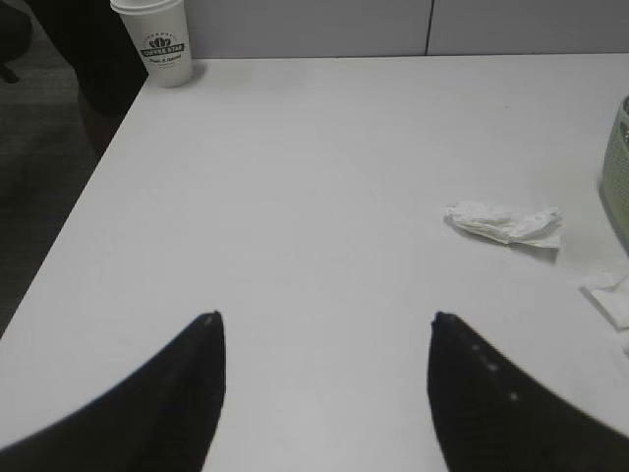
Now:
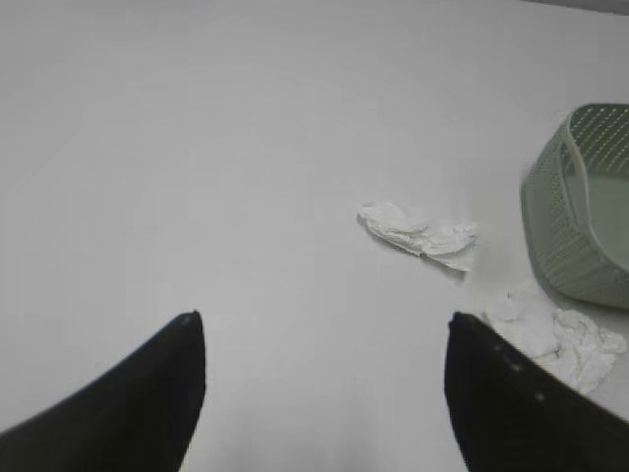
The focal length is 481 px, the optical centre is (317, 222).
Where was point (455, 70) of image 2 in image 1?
[514, 107]
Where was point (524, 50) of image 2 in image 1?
[576, 87]
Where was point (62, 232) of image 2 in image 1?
[199, 244]
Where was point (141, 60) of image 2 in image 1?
[252, 129]
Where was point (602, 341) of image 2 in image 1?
out of view
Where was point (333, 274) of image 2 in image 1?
[428, 262]
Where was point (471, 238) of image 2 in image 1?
[553, 216]
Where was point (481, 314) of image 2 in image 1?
[579, 287]
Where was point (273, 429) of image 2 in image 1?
[389, 385]
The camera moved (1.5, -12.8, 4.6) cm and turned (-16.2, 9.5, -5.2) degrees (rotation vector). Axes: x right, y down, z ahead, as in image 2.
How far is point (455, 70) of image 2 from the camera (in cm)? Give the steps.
Match in image 1: (514, 107)
Lens distortion: small
Without the rotation = (514, 107) rotated by (16.2, -9.5, 5.2) degrees = (458, -23)
Shift in y = -23 - 70 = -93 px
Pixels from centre = -23 - 222 = -245 px
Depth = (focal length * move down - pixels from centre * move ahead) / shift = (481 * (-12.8) - (-245) * 4.6) / (-93) = (-6156.8 - (-1127)) / (-93) = -5029.8 / (-93) = 54.1 cm
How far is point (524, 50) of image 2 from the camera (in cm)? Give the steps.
Match in image 1: (576, 87)
Lens distortion: small
Without the rotation = (576, 87) rotated by (16.2, -9.5, 5.2) degrees = (522, -36)
Shift in y = -36 - 50 = -86 px
Pixels from centre = -36 - 222 = -258 px
Depth = (focal length * move down - pixels from centre * move ahead) / shift = (481 * (-12.8) - (-258) * 4.6) / (-86) = (-6156.8 - (-1186.8)) / (-86) = -4970 / (-86) = 57.8 cm
